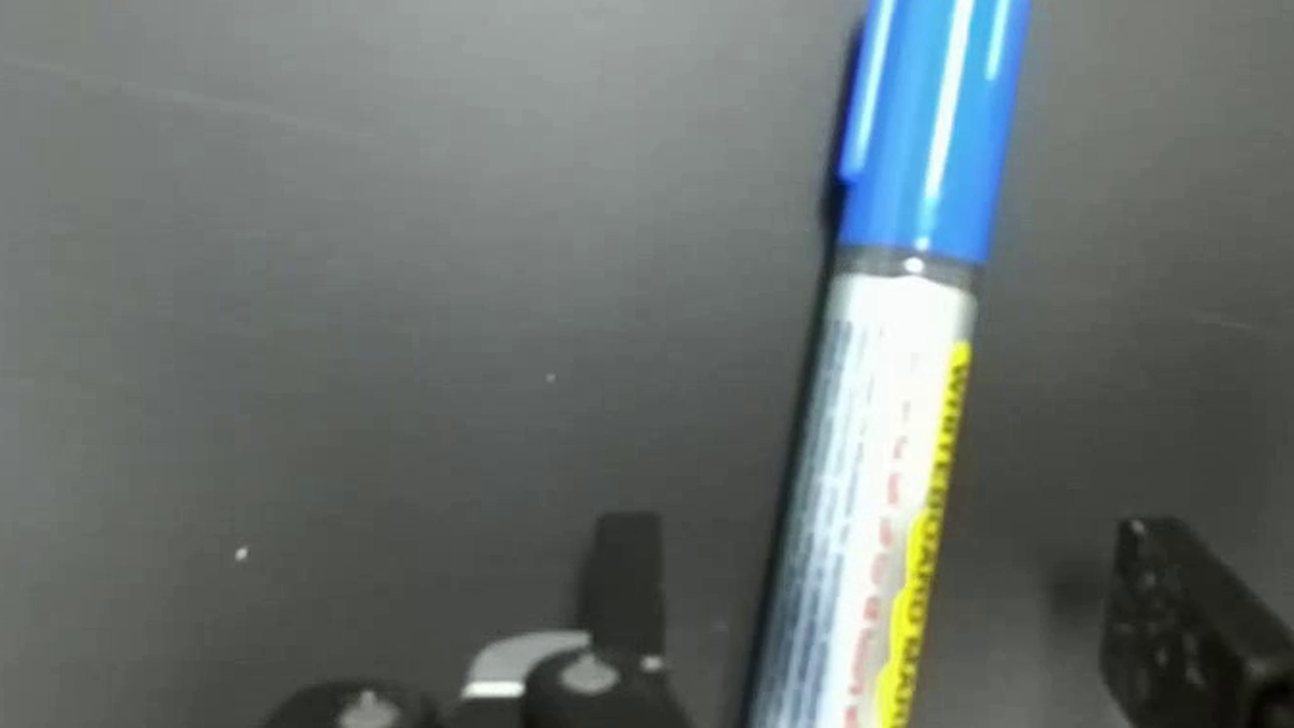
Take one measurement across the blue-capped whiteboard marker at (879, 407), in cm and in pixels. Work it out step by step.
Physical span ≈ 1.9 cm
Edge pixels: (804, 395), (960, 421)
Span in pixels = √((960 - 804)² + (421 - 395)²) = 158 px
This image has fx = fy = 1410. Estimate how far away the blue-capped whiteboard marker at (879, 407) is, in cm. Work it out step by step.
Depth = focal length · physical span / span in pixels = 1410 · 1.9 / 158 = 17.0 cm
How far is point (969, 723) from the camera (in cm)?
18.4
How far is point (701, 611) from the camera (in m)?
0.180
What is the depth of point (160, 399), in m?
0.172
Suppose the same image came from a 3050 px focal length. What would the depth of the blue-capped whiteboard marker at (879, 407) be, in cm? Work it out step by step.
Depth = focal length · physical span / span in pixels = 3050 · 1.9 / 158 = 36.7 cm
